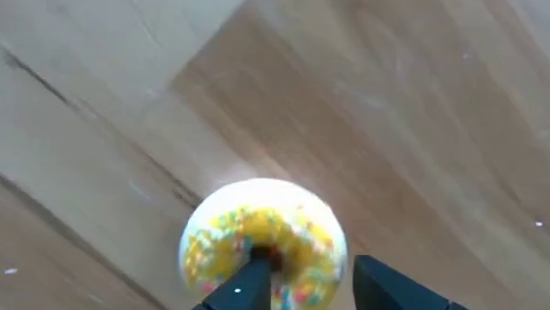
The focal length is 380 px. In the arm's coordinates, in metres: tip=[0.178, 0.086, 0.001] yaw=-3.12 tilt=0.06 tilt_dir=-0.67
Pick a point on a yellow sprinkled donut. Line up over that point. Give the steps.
Yellow sprinkled donut: pixel (305, 253)
Where the gripper would land: (318, 270)
Gap right in the picture ≈ -0.004 m
Gap up in the picture ≈ 0.008 m
Picture right, in the arm's axes = (cos(yaw), sin(yaw)) = (cos(-3.12), sin(-3.12)) = (-1.000, -0.022)
Picture up, in the arm's axes = (-sin(yaw), cos(yaw)) = (0.022, -1.000)
Move = gap right * picture right + gap up * picture up = -0.004 * (-1.000, -0.022) + 0.008 * (0.022, -1.000) = (0.004, -0.008) m
Target = tip + move = (0.178, 0.086) + (0.004, -0.008) = (0.182, 0.078) m
Length of the move = sqrt(0.004^2 + (-0.008)^2) = 0.009 m
Already lined up (within 0.02 m)? 0.009 < 0.02, so yes
